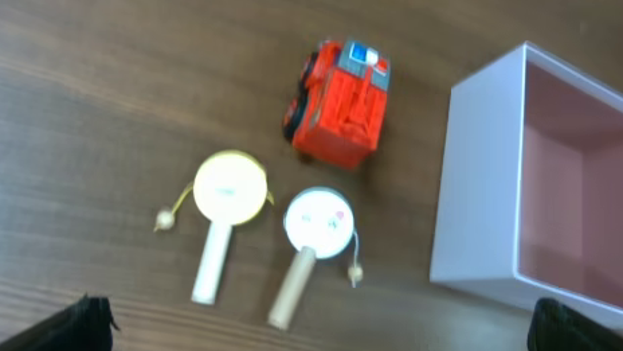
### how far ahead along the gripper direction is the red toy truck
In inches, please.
8.1 in.

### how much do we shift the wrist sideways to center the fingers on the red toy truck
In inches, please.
0.4 in right.

